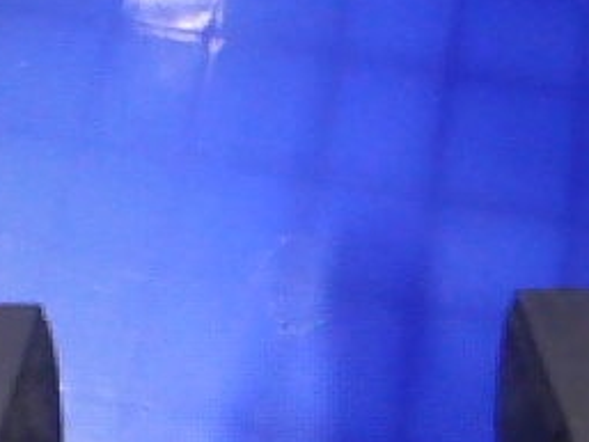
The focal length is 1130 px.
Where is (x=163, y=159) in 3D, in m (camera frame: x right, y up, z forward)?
(-0.035, 0.016, 0.299)

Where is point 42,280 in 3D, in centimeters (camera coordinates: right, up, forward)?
(-6.4, -1.5, 29.1)

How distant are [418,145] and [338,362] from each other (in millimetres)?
61

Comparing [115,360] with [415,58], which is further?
[415,58]

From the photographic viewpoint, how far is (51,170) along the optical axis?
0.981ft

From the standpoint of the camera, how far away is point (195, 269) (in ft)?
0.955

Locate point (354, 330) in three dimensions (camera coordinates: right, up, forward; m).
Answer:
(0.015, -0.027, 0.286)

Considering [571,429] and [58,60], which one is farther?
[58,60]

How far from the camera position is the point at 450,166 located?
0.980ft

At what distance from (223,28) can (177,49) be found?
0.014m

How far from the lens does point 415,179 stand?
0.297m

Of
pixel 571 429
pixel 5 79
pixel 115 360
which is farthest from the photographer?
pixel 5 79

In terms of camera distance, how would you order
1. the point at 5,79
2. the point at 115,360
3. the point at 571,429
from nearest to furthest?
1. the point at 571,429
2. the point at 115,360
3. the point at 5,79

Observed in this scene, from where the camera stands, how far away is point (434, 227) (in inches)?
11.57

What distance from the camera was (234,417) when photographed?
281mm

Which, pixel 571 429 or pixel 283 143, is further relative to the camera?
pixel 283 143

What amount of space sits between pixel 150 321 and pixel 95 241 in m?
0.025

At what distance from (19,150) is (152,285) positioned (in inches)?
2.06

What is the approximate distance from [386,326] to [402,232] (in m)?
0.024

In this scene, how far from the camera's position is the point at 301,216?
11.60 inches

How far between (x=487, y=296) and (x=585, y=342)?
18.2cm

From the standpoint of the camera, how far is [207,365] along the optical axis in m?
0.285

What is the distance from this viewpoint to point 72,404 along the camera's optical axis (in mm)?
282
